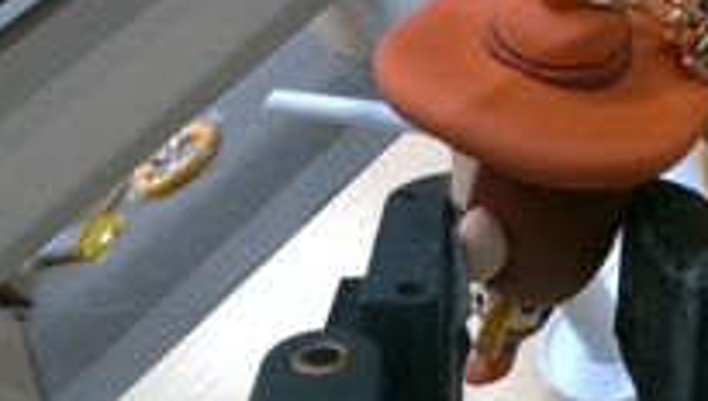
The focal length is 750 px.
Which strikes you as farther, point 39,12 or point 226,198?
point 226,198

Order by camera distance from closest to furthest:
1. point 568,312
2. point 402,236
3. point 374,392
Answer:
point 374,392 < point 402,236 < point 568,312

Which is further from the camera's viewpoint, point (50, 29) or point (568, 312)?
point (50, 29)

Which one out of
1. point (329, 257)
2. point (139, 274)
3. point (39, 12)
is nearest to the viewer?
point (329, 257)

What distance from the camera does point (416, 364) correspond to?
0.077 metres

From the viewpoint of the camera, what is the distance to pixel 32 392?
6.311 ft

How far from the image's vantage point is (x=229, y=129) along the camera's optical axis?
2500 mm

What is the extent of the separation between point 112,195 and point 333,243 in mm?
2243

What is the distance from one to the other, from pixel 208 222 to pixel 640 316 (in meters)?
2.079

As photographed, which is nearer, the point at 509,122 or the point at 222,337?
the point at 509,122

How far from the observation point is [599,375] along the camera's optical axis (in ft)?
0.906

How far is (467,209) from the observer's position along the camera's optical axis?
9.4 centimetres

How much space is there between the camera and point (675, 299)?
0.077 m

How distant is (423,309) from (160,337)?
6.065 ft

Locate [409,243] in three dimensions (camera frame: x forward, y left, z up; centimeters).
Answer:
(8.8, -0.7, -0.5)

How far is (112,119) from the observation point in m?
1.671

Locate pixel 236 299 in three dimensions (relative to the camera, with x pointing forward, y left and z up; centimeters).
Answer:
(48.1, 6.9, -6.0)

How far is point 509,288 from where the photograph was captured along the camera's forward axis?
97 mm

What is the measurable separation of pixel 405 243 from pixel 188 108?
169.3 cm

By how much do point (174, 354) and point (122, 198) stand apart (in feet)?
7.097

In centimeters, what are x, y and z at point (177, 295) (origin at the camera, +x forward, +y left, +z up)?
(193.7, 41.9, -23.1)

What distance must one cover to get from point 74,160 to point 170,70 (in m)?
0.269

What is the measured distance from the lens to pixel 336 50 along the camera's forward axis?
96.15 inches
